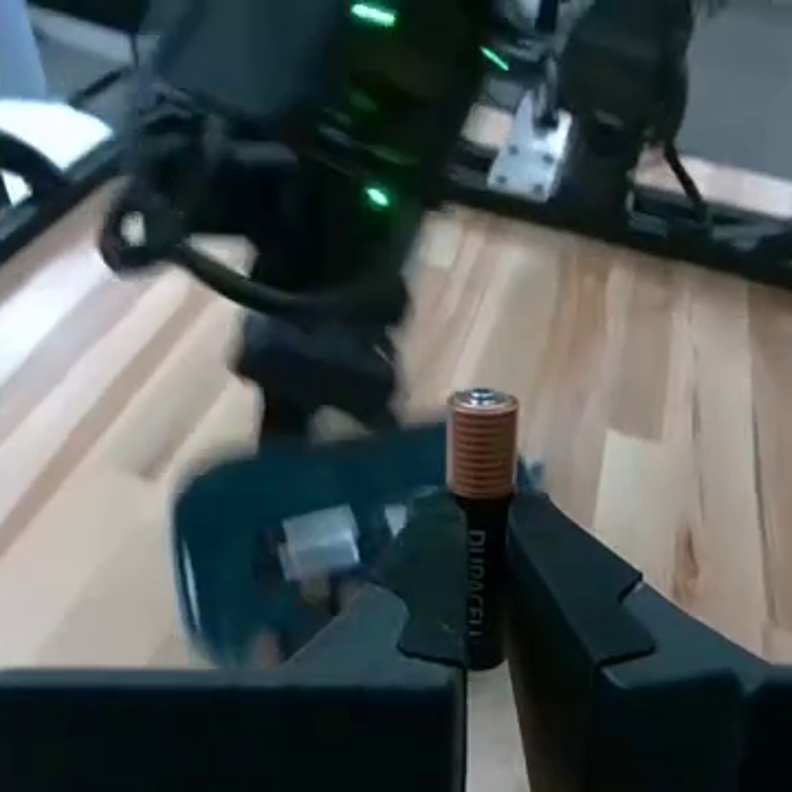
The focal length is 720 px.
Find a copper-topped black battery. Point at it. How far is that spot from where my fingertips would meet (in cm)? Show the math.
Where the fingertips would meet: pixel (490, 527), depth ~ 11.0 cm
Copper-topped black battery: pixel (480, 438), depth ~ 9.8 cm
Forward = object depth - fingertip depth = 9.8 - 11.0 = -1.2 cm
Right of the fingertips ~ -0.2 cm
Down from the fingertips ~ -1.4 cm
Total distance = sqrt(forward**2 + right**2 + down**2) = sqrt((-1.2)**2 + (-0.2)**2 + (-1.4)**2) = 1.9 cm
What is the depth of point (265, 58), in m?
0.20
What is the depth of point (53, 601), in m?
0.32
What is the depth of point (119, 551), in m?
0.34
